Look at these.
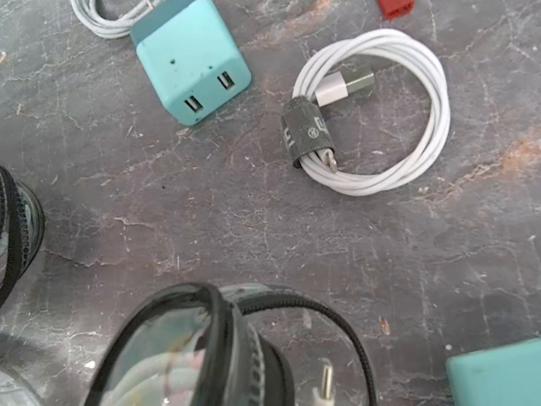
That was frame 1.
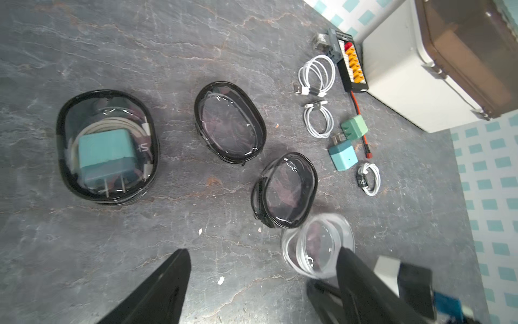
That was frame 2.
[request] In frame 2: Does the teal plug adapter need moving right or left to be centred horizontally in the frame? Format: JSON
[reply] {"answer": "left"}
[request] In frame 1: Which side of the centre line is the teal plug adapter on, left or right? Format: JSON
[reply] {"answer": "left"}
